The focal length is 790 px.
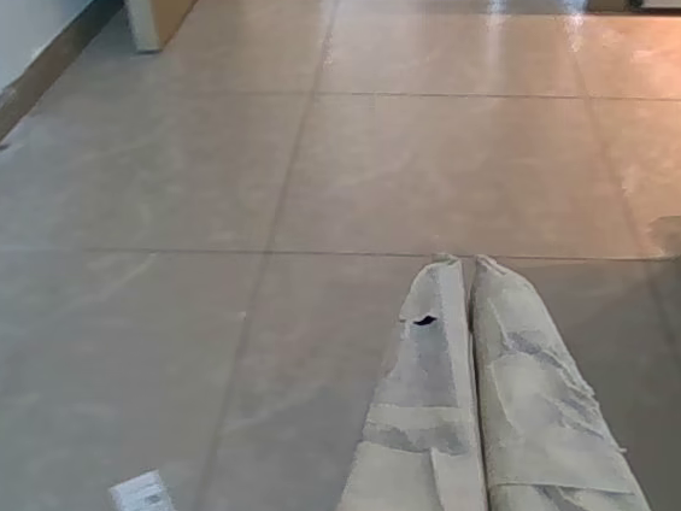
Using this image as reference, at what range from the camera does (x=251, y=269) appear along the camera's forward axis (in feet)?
4.168

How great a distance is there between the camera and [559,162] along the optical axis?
1516mm

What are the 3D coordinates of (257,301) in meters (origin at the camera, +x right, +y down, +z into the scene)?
(-0.126, 0.074, 1.199)

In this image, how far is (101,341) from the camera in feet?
3.730

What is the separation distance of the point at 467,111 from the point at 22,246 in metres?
0.934

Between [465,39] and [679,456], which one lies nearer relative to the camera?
[679,456]

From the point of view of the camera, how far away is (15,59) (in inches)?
68.84

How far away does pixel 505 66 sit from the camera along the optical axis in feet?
6.232

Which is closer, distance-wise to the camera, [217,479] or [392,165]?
[217,479]

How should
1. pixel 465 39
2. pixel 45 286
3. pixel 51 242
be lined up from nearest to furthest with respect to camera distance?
pixel 45 286 < pixel 51 242 < pixel 465 39

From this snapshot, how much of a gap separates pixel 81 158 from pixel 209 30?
70.2cm

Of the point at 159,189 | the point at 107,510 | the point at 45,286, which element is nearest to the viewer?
the point at 107,510

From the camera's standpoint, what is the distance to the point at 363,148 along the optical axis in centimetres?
158.7

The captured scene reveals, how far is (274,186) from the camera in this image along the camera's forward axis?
1.483 metres

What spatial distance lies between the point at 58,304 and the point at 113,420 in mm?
280

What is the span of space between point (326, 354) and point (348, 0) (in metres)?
1.498

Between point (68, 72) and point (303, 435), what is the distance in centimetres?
130.6

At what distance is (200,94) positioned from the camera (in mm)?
1821

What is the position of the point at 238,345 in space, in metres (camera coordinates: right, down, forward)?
(-0.146, 0.130, 1.117)

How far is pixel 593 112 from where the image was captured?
168.3cm

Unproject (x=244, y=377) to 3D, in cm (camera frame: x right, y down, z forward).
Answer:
(-13.1, 16.9, 106.4)

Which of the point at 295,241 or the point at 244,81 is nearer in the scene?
the point at 295,241

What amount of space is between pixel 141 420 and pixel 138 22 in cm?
125.6
